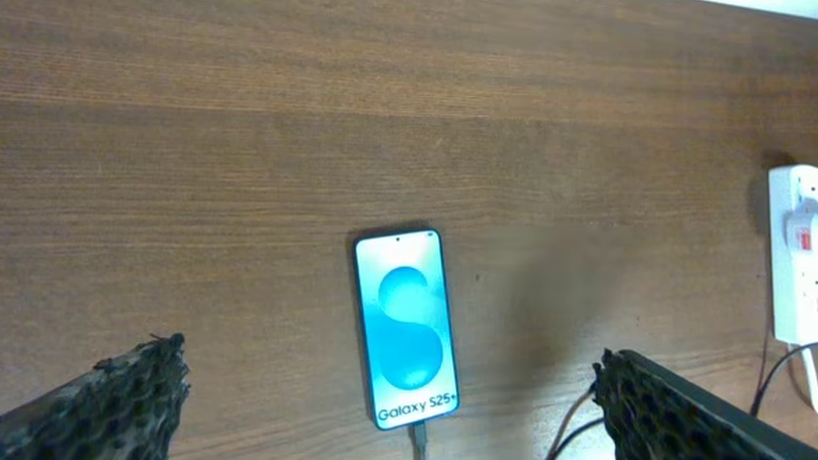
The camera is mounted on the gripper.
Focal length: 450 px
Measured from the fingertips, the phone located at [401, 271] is 27.7 cm away.
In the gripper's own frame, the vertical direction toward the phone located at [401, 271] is down.
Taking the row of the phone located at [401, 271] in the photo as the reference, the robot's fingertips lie below it.
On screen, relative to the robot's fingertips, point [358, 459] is lower.
